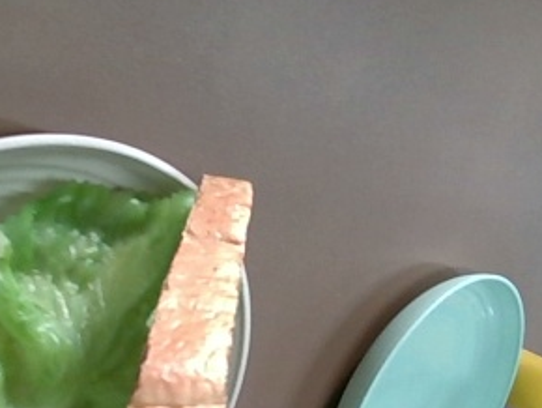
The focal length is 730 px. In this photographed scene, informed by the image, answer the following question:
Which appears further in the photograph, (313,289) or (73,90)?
(313,289)

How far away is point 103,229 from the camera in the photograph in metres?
0.240

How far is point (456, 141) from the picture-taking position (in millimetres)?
423

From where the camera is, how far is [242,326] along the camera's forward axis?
0.301 metres

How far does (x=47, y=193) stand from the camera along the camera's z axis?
0.229 m

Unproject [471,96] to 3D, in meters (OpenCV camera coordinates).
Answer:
(0.113, -0.060, 0.418)

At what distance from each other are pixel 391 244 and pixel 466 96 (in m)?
0.092

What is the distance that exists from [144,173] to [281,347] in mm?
157

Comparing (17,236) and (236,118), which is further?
(236,118)

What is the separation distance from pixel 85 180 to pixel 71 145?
1.9 centimetres

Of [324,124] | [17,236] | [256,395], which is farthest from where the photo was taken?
[256,395]

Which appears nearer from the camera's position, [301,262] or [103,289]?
[103,289]

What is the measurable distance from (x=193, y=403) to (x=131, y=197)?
133 millimetres

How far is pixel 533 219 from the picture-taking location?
53.0 cm

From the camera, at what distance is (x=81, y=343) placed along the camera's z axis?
22.5 cm

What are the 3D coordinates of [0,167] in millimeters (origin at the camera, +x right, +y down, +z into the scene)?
(-79, -11, 210)

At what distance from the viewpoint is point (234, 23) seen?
28.4cm

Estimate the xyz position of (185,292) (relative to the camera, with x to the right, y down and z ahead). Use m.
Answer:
(-0.018, 0.019, 0.150)

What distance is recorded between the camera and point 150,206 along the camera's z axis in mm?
251

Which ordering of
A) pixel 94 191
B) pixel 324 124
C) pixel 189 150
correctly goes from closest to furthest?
pixel 94 191 → pixel 189 150 → pixel 324 124

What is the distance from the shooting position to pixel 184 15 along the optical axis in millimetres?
267

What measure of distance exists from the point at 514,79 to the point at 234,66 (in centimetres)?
22.5

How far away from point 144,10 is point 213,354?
156 mm
